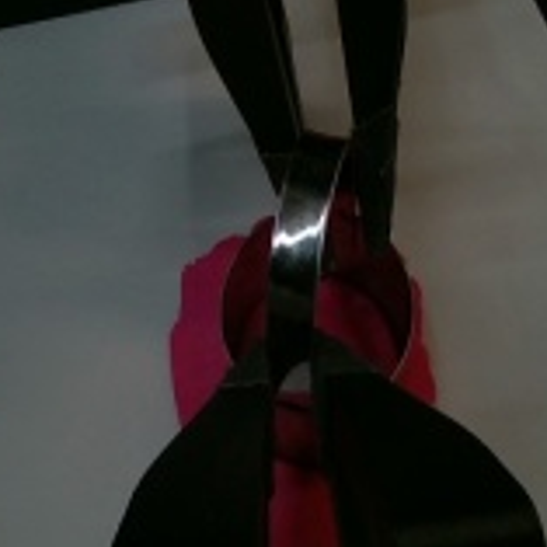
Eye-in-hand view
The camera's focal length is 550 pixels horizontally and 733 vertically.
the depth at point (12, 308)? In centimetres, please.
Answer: It's about 18.2 centimetres away.
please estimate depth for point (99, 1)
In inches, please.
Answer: The depth is 9.5 inches.
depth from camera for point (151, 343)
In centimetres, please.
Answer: Point (151, 343) sits about 17.3 centimetres away.
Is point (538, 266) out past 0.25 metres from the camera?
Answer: No
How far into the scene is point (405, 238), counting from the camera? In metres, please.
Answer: It's roughly 0.182 metres from the lens.
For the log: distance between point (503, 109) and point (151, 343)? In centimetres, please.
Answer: They're about 14.3 centimetres apart.
